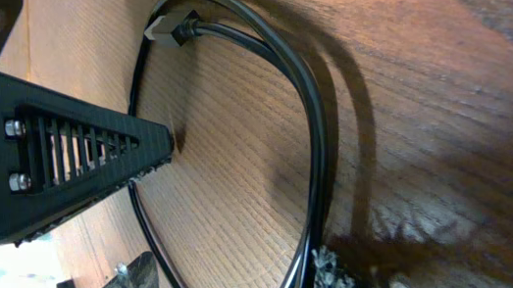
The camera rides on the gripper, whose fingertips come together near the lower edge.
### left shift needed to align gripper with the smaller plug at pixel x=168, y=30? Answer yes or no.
Yes

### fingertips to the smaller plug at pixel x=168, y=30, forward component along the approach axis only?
Around 7.4 centimeters forward.

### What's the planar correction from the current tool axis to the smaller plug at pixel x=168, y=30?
It's 2.6 centimeters left and 6.8 centimeters up in the gripper's frame.

